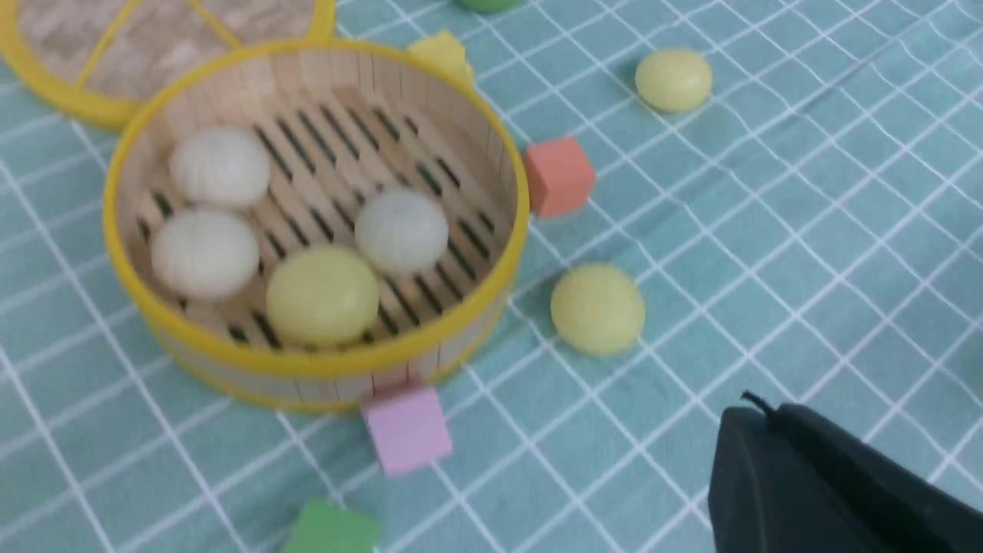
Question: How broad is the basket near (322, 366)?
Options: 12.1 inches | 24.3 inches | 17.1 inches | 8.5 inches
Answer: 8.5 inches

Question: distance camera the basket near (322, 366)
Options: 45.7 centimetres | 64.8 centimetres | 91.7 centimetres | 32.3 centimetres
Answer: 32.3 centimetres

